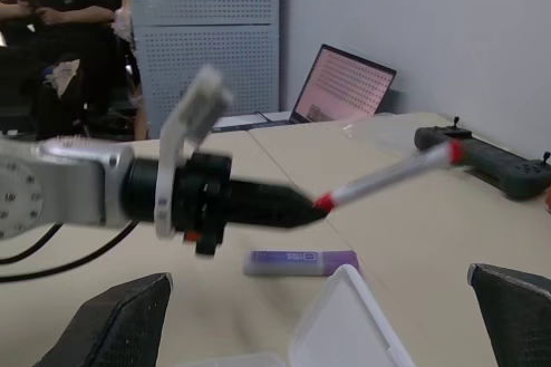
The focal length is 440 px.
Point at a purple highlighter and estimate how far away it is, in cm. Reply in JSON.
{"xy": [301, 263], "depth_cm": 42.4}
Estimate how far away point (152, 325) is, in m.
0.088
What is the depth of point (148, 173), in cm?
28.8
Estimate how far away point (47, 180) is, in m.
0.268
